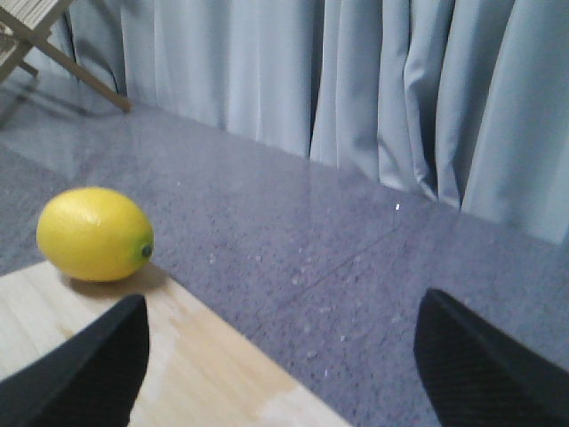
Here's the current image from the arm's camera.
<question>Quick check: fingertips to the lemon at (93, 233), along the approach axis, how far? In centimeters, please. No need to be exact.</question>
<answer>16 cm</answer>
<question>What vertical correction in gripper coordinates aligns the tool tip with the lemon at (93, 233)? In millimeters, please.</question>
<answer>down by 46 mm</answer>
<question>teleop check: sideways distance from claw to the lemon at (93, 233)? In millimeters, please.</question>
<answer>left by 123 mm</answer>
